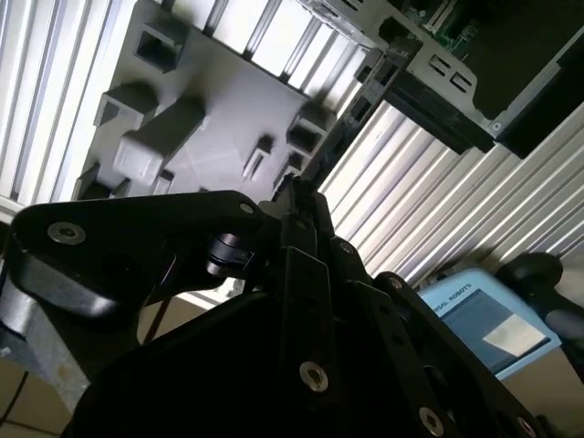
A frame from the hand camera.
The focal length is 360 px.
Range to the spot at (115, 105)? 0.335 m
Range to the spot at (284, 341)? 0.067 m
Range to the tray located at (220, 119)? 0.354 m
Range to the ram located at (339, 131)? 0.158 m
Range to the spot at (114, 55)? 0.332 m
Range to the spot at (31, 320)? 0.068 m
